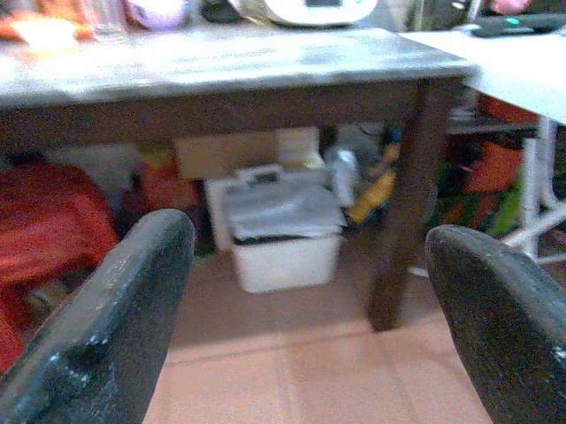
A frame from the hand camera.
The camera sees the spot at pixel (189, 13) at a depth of 985 mm.
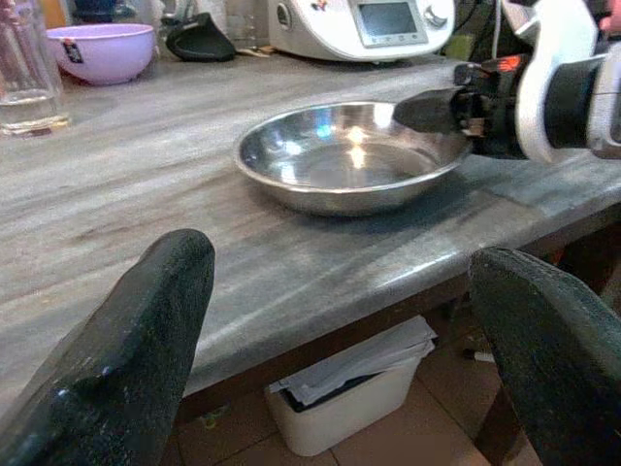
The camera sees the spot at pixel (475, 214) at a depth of 240 mm.
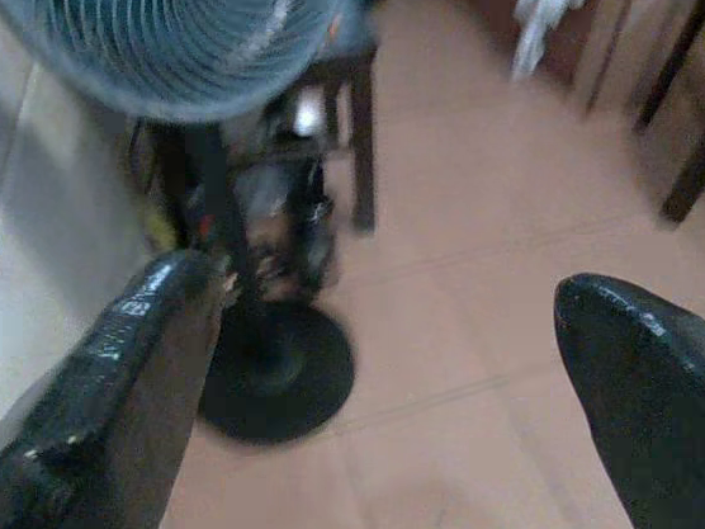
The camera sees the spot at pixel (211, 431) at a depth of 847 mm.
